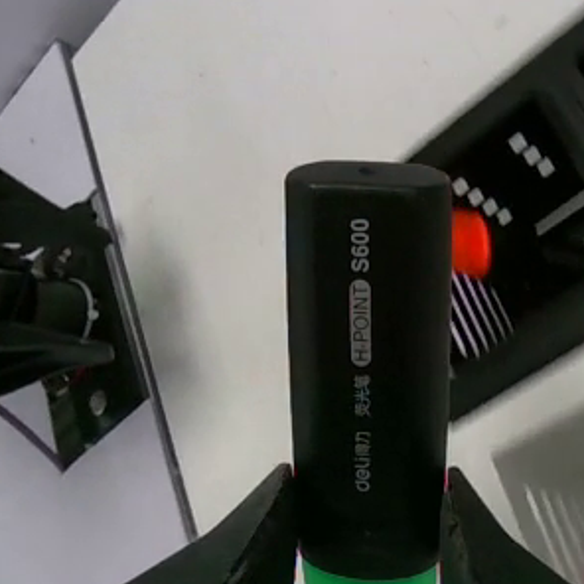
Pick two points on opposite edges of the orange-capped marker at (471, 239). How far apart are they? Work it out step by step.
Real size: about 2.6 cm
Opposite edges: (471, 210), (471, 275)
Apparent size = 275 - 210 = 65 px
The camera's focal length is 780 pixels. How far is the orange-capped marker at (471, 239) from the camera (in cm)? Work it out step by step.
Distance from the camera = focal length * real size / apparent size = 780 * 2.6 / 65 = 31.2 cm
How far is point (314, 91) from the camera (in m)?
0.527
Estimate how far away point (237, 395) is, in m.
0.532
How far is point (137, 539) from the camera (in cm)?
57.1
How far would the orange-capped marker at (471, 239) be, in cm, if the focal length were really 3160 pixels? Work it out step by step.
Distance from the camera = focal length * real size / apparent size = 3160 * 2.6 / 65 = 126.4 cm
